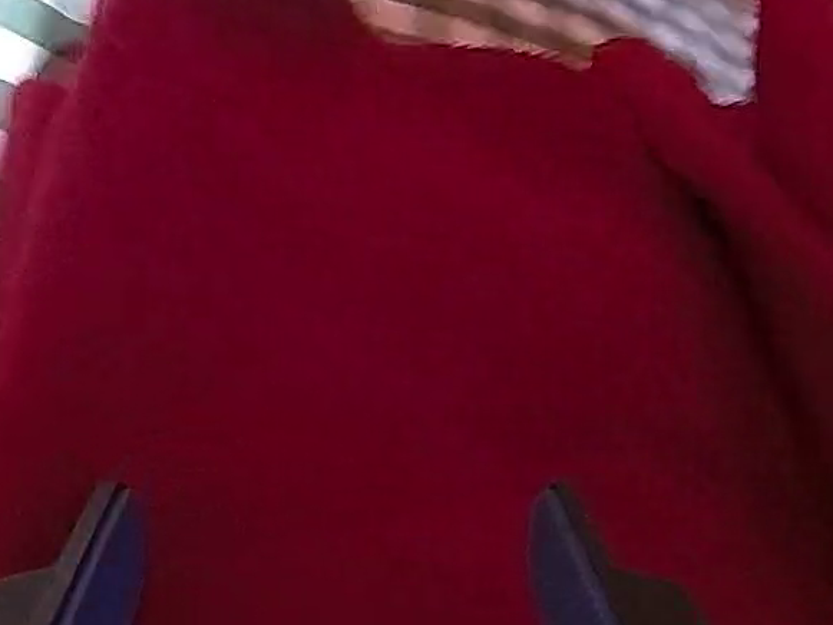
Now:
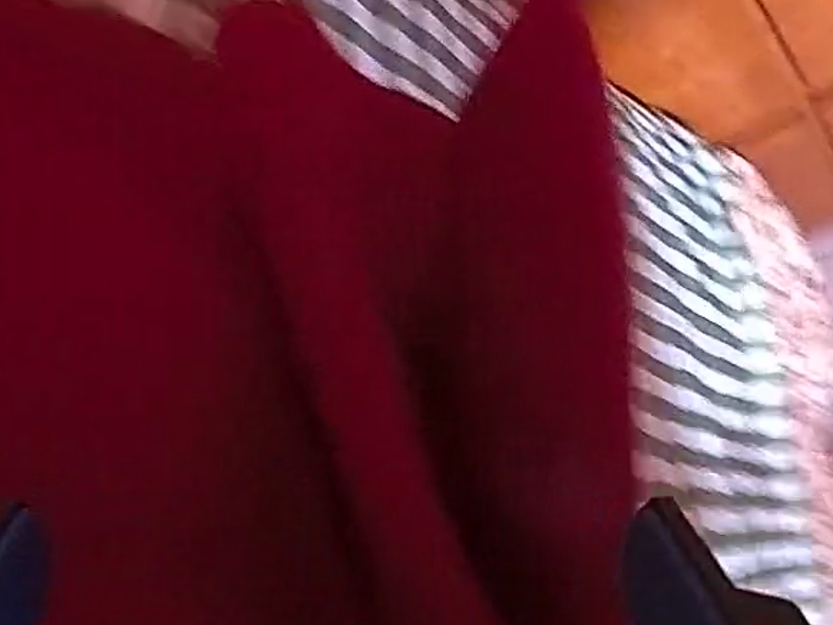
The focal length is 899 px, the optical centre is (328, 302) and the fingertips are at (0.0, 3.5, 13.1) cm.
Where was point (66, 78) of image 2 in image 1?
[508, 108]
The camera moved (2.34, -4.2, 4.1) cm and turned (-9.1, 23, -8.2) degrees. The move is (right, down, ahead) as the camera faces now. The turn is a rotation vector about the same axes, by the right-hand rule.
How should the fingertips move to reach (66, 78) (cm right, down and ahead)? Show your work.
Same point in image 1: (508, 108)
Lens distortion: large, but it mostly cancels out here
Without the rotation = (508, 108) rotated by (9.1, -23, 8.2) degrees = (181, -45)
Parallax in y = -45 − 78 = -123 px
Pixels from centre = -45 − 302 = -347 px
Depth = (focal length × move down − pixels from centre × move ahead) / parallax = (899 × (-4.2) − (-347) × 4.1) / (-123) = (-3775.8 − (-1422.7)) / (-123) = -2353.1 / (-123) = 19.1 cm
Right of the camera ≈ -5.9 cm
Down from the camera ≈ -5.1 cm
From the fingertips = (right, down, depth) − fingertips = (-5.9, -5.1, 19.1) − (0.0, 3.5, 13.1) = (-5.9, -8.6, 6.0) cm
Between the fingers? no
